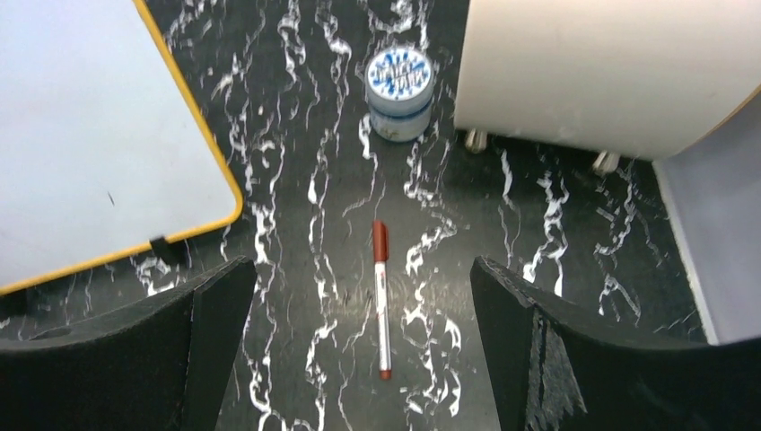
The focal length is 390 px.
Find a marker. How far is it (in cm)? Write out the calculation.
Location: (379, 228)
Edge pixels: (379, 221), (386, 379)
Size in pixels = √((386 - 379)² + (379 - 221)²) = 158 px
Physical size ≈ 14.1 cm
Depth = focal length × physical size / size in pixels = 390 × 14.1 / 158 = 34.8 cm
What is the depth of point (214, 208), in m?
0.36
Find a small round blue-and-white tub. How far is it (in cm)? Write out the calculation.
Location: (400, 71)
Edge pixels: (399, 47), (399, 141)
Size in pixels = 141 - 47 = 94 px
Physical size ≈ 8.9 cm
Depth = focal length × physical size / size in pixels = 390 × 8.9 / 94 = 36.9 cm
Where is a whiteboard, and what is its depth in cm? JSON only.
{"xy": [118, 180], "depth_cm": 32.7}
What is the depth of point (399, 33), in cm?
46.3
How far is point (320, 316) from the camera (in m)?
0.36
